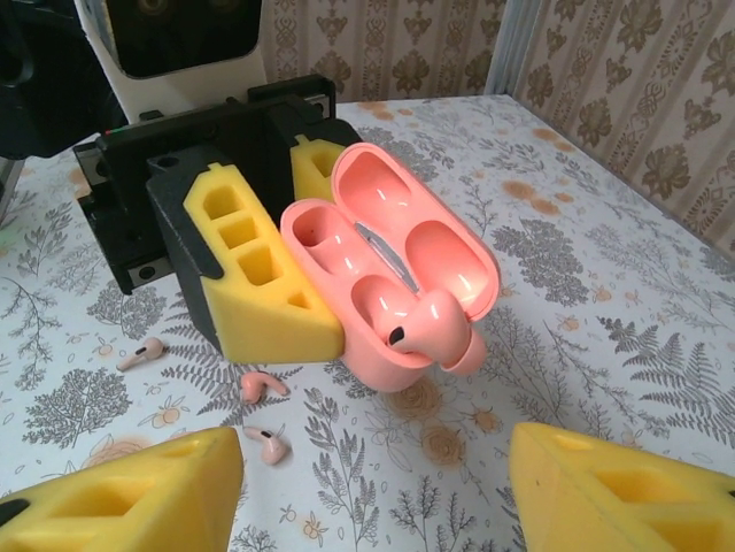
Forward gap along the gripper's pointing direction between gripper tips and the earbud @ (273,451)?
~138 mm

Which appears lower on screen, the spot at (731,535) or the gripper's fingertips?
The spot at (731,535)

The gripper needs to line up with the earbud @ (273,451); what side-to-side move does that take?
Left: 61 mm

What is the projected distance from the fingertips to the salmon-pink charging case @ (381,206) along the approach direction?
~56 mm

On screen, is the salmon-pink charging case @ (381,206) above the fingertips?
Yes

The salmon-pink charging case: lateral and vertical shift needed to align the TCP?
Right: 2 mm and up: 35 mm

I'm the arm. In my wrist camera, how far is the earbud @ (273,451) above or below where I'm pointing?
Down: 146 mm

